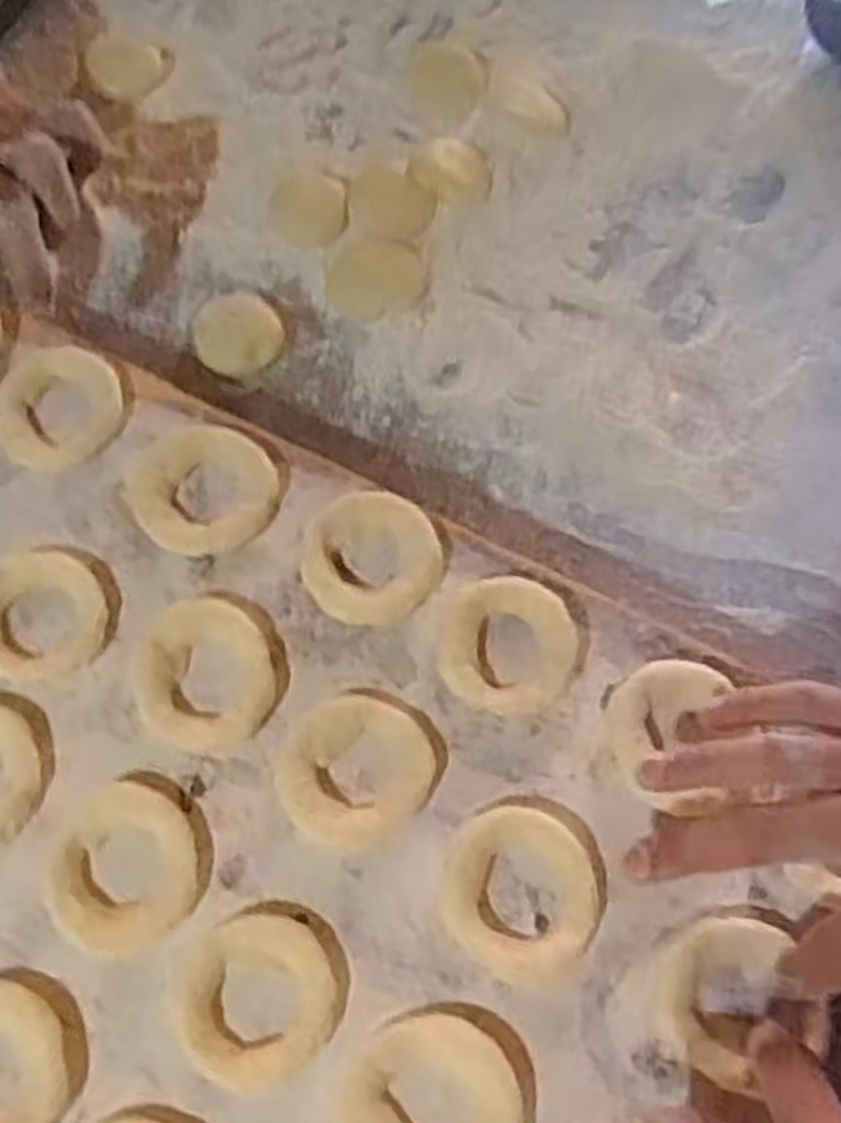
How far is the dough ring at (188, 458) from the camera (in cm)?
47.3
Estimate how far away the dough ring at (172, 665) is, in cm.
44.0
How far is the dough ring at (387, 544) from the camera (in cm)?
46.0
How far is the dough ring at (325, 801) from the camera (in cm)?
42.0
